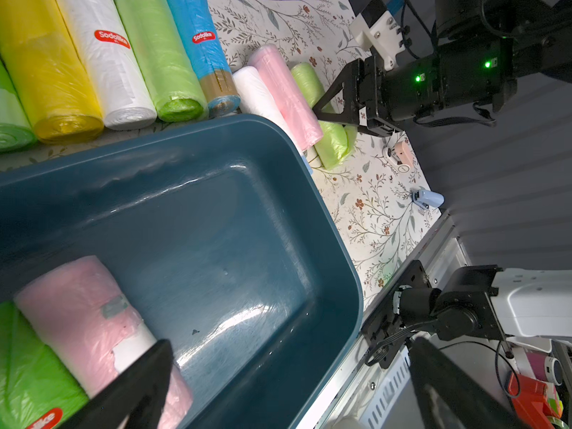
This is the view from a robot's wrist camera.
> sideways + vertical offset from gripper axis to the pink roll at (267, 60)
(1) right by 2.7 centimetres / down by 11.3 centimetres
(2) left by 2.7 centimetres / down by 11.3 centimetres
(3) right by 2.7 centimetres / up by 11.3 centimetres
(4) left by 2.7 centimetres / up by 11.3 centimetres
4
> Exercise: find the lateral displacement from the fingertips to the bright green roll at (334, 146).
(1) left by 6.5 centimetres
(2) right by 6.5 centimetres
2
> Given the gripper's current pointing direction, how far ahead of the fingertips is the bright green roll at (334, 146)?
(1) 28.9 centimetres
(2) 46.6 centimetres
1
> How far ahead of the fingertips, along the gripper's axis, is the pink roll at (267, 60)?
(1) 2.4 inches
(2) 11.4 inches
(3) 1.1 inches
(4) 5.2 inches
2
